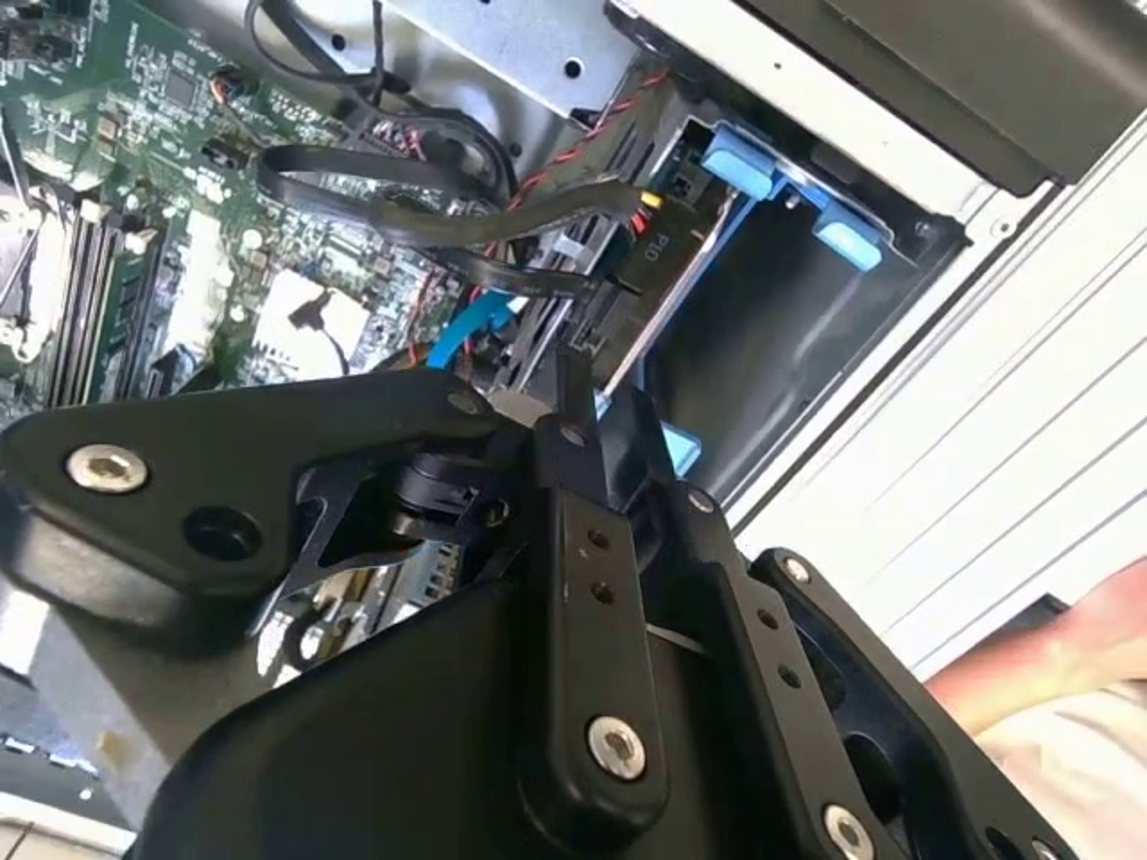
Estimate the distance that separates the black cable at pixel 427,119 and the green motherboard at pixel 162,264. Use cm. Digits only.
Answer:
15.2
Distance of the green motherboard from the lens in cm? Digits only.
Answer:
33.1
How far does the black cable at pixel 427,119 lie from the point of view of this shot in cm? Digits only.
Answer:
28.1
